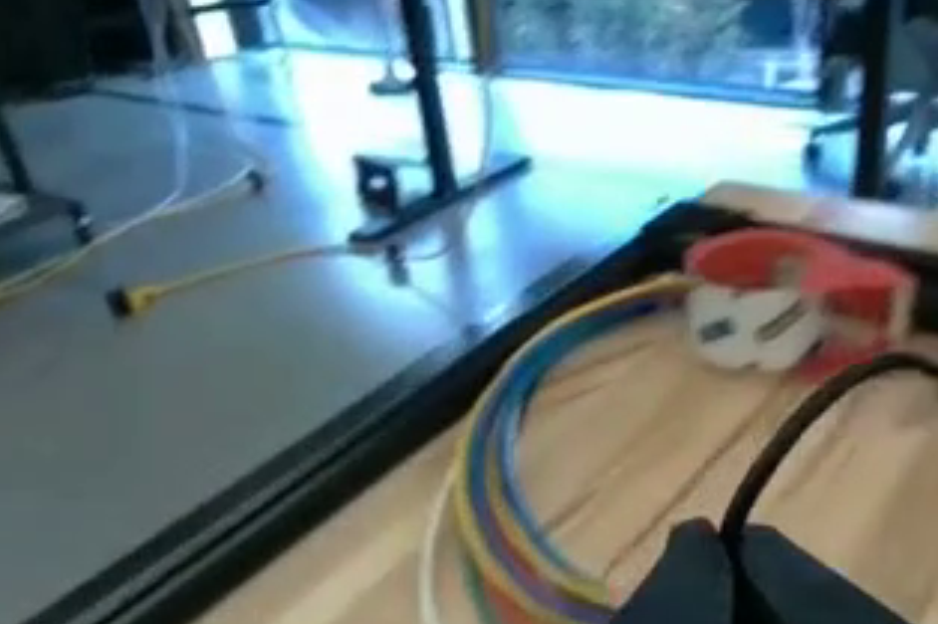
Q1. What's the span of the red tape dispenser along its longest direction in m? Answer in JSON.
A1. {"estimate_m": 0.127}

